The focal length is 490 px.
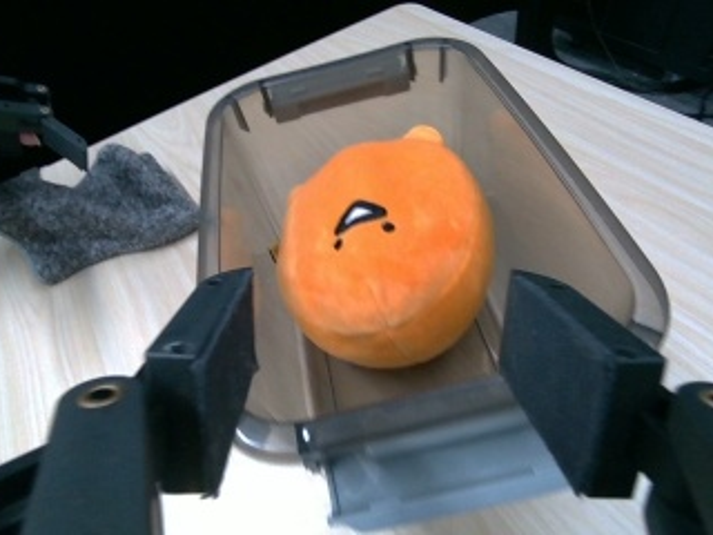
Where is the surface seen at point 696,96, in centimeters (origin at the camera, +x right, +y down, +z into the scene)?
(100.9, -50.8, 148.6)

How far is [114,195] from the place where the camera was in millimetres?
411

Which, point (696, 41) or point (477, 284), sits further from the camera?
point (696, 41)

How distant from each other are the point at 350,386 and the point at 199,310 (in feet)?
0.743

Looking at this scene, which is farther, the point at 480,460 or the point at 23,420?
the point at 23,420

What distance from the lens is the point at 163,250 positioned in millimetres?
404

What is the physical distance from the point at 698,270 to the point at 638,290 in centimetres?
19.7

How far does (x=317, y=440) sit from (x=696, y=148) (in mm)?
395

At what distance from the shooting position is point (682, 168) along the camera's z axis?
14.85 inches

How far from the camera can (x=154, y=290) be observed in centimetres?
37.7

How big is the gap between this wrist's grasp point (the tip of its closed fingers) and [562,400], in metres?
0.046

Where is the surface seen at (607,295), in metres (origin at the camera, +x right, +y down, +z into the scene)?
(0.092, 0.010, 0.183)

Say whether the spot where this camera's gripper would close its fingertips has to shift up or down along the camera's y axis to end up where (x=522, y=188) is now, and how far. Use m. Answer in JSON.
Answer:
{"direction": "up", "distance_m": 0.047}

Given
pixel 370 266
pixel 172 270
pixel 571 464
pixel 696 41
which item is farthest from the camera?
pixel 696 41

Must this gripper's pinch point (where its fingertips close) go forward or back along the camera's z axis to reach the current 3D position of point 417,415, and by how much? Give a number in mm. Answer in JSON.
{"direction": "forward", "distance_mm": 38}

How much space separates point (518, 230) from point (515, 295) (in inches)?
7.05

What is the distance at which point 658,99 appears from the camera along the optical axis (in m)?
1.498

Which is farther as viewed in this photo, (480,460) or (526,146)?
(526,146)

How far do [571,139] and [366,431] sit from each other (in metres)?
0.360

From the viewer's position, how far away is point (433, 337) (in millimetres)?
236

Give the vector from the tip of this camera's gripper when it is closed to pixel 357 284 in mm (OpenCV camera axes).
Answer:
(-3, 1, 115)

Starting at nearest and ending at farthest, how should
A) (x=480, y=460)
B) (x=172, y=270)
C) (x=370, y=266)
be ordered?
1. (x=480, y=460)
2. (x=370, y=266)
3. (x=172, y=270)

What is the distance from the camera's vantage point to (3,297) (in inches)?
15.61

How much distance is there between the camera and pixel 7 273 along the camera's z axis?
415 mm

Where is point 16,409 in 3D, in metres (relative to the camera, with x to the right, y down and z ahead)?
(-0.236, 0.099, 0.323)

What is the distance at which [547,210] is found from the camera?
22.5cm

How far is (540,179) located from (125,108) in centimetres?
91.8
